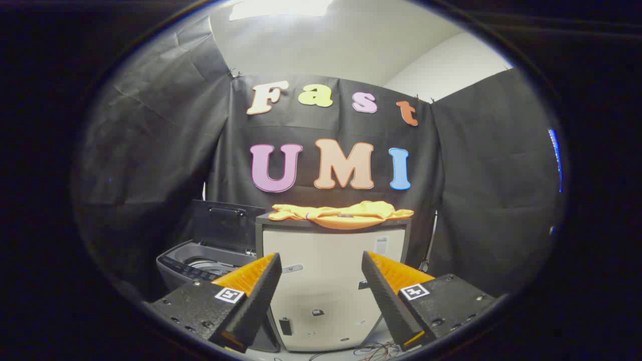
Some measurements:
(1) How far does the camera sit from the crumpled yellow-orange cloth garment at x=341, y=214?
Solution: 362 mm
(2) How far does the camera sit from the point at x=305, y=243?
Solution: 337 mm
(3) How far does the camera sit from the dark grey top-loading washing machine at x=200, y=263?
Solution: 436 mm
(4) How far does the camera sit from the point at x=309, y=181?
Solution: 855 mm
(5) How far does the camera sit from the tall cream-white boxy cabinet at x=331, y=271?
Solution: 344 mm
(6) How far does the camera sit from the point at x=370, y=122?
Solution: 919 mm
